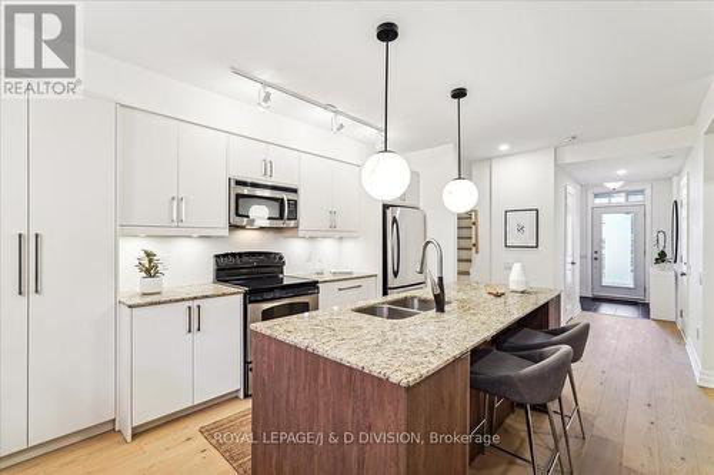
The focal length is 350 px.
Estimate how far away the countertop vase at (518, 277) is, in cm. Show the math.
Edges: (518, 262), (518, 292)
True span ~ 24.5 cm
Span in pixels = 292 - 262 = 30 px
Depth = focal length * true span / span in pixels = 350 * 24.5 / 30 = 285.8 cm
